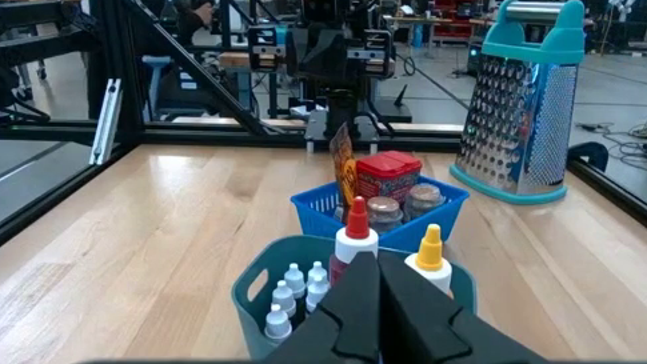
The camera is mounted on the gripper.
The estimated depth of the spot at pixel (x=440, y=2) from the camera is four hundred seventy-one centimetres.
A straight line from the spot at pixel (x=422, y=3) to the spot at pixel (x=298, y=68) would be four hundred sixty-eight centimetres long.
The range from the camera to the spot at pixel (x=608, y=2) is four hundred fifty-five centimetres.
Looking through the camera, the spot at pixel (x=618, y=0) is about four hundred fifty-four centimetres away.
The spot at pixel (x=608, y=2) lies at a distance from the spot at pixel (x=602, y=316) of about five hundred forty-five centimetres.
